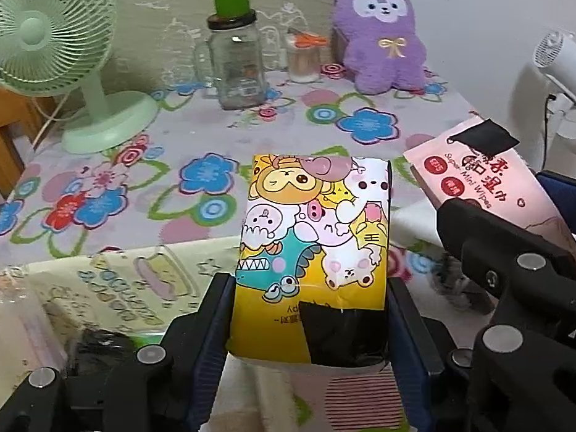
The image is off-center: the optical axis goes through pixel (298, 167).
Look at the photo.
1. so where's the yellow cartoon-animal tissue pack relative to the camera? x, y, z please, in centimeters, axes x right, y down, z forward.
(0.3, 1.8, 11.7)
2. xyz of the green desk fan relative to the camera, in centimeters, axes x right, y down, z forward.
(-30.6, -20.3, 33.0)
